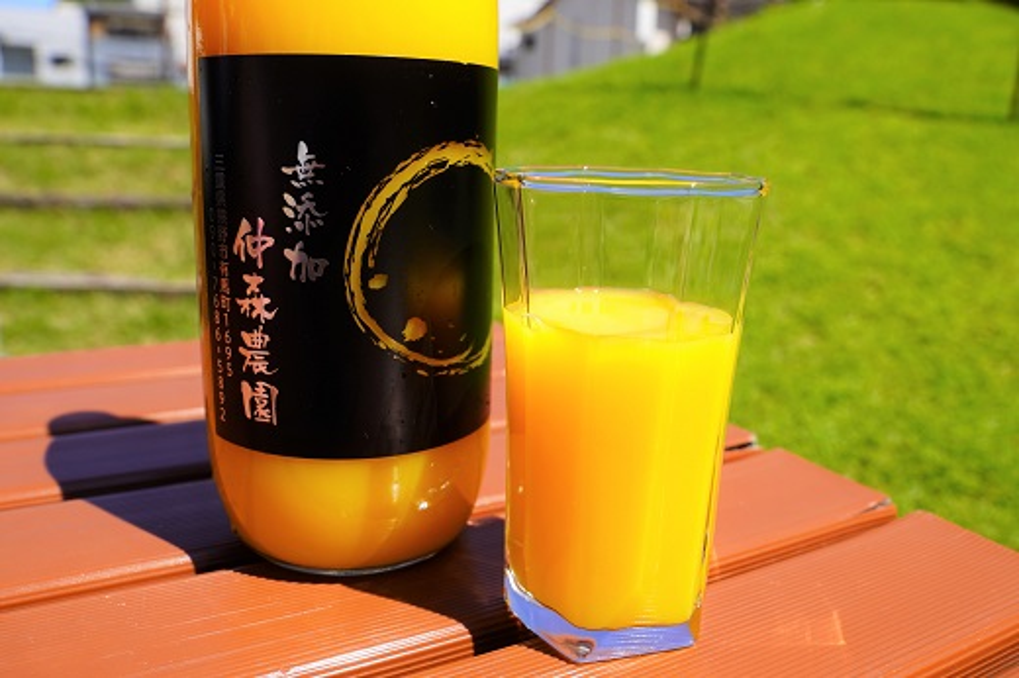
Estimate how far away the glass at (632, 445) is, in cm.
18.4
